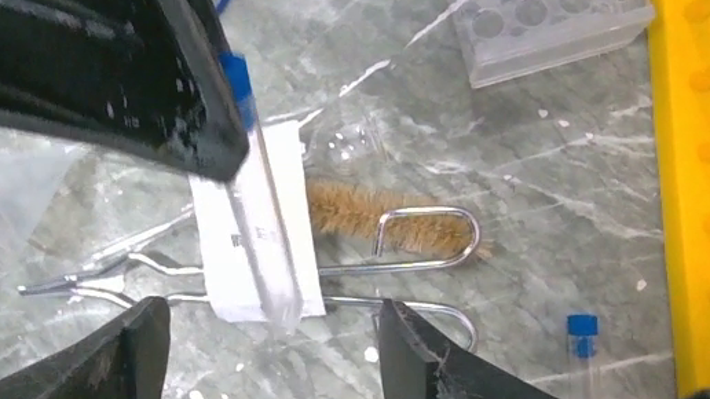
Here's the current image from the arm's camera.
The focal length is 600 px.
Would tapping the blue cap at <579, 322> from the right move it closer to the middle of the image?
yes
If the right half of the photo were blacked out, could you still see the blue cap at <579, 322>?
no
